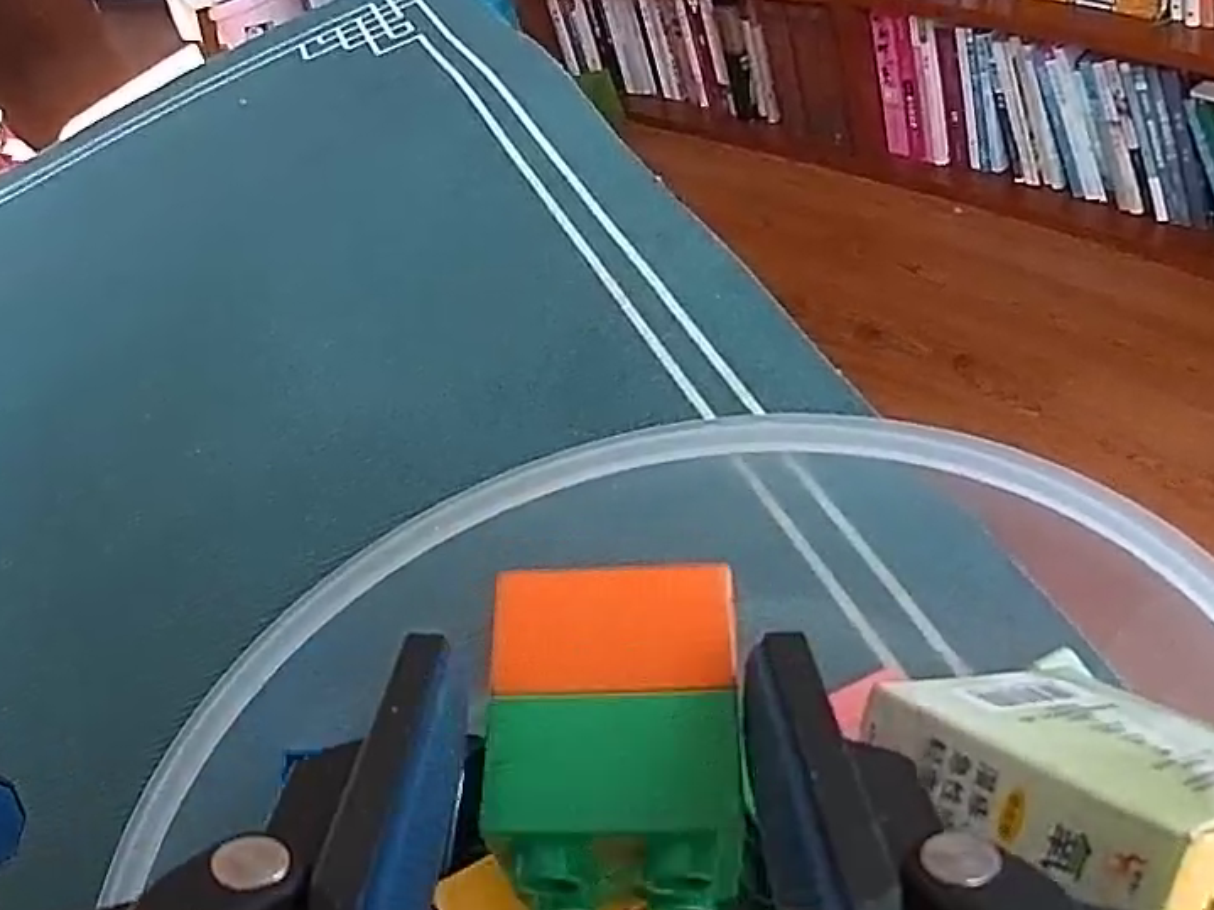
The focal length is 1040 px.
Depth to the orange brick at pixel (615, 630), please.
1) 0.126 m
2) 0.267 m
1
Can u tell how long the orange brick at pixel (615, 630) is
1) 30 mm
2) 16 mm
1
